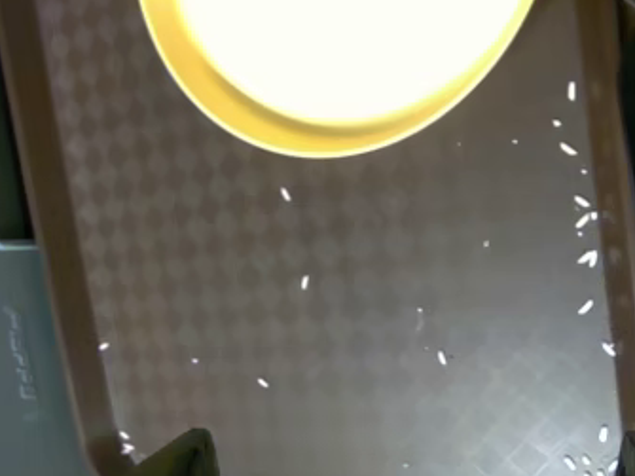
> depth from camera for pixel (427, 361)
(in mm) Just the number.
258
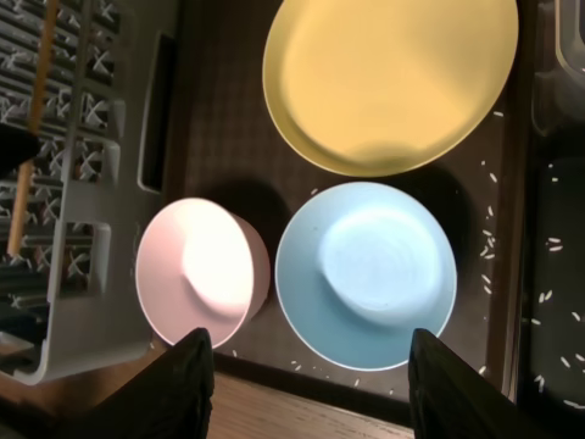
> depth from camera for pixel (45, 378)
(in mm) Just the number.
316
